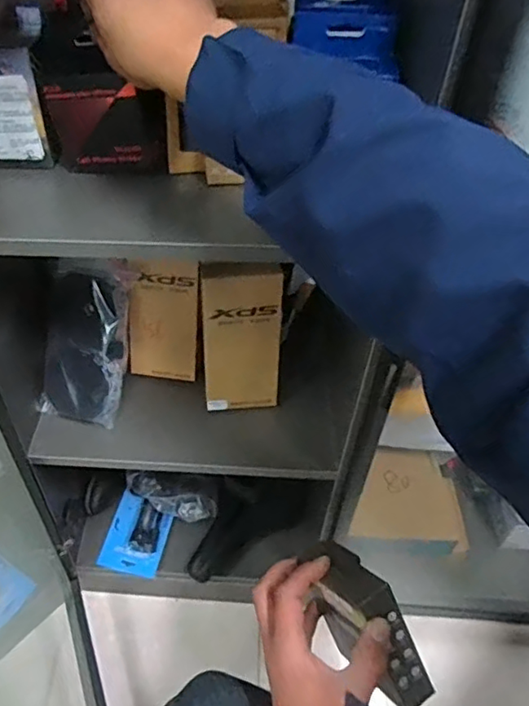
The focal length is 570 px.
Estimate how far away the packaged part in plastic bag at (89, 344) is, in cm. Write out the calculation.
Edge pixels: (95, 260), (79, 422)
True span ≈ 20.1 cm
Span in the image = √((95 - 79)² + (422 - 260)²) = 163 px
Depth = focal length · true span / span in the image = 570 · 20.1 / 163 = 70.3 cm
